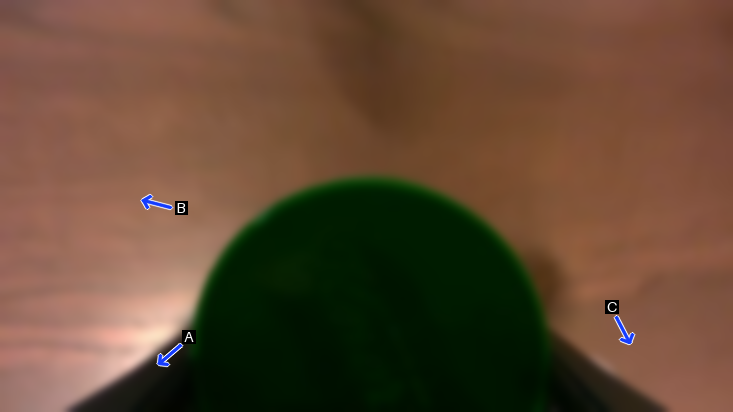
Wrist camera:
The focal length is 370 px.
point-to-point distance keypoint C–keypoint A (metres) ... 0.438
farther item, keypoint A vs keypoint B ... keypoint B
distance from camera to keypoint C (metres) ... 0.367
